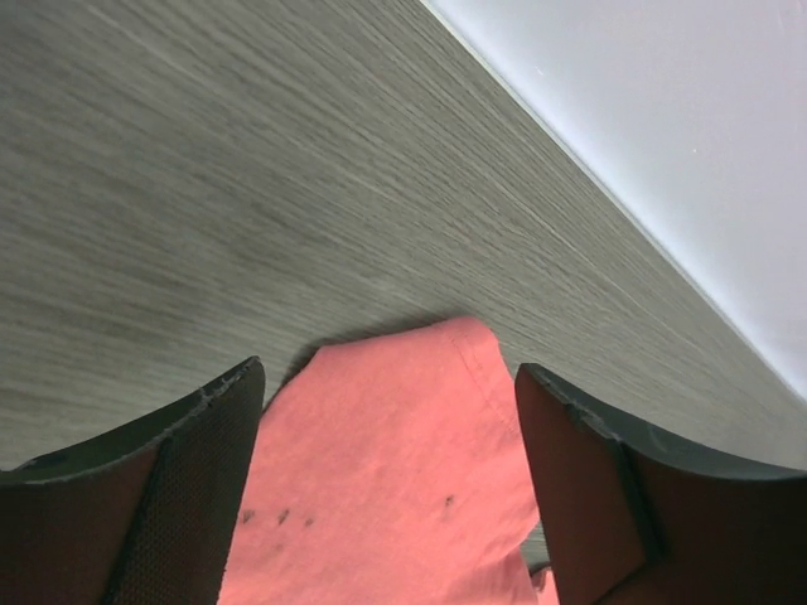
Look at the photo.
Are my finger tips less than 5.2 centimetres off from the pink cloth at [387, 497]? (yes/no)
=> No.
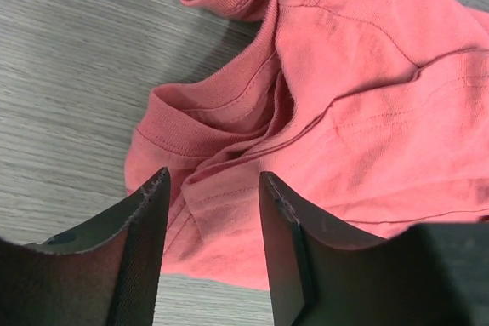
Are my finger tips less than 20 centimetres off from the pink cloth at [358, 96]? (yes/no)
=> Yes.
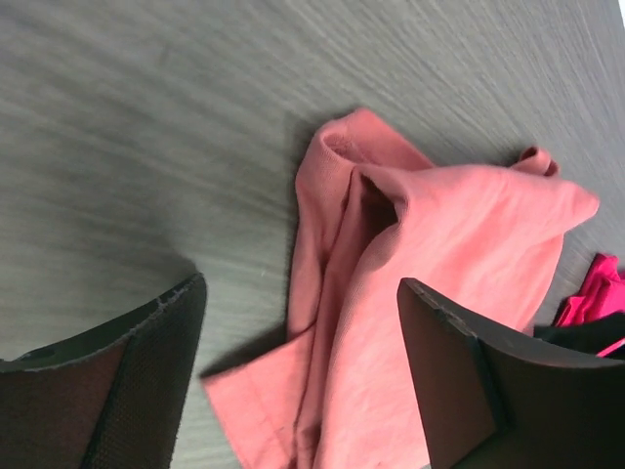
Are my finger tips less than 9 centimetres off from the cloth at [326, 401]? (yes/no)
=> Yes.
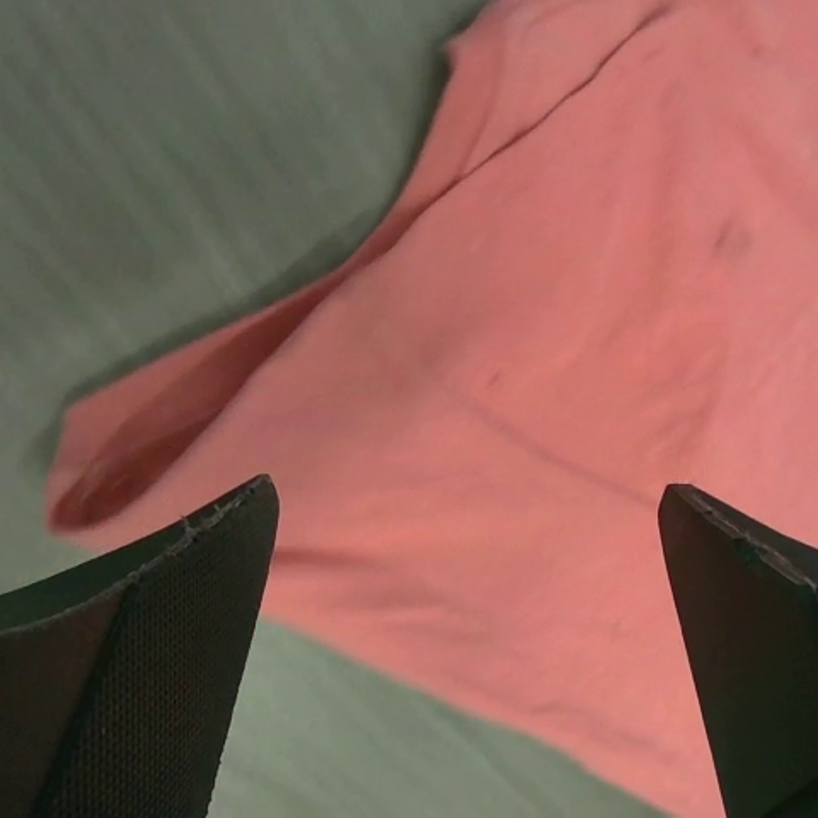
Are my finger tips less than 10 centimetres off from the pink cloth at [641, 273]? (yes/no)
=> No.
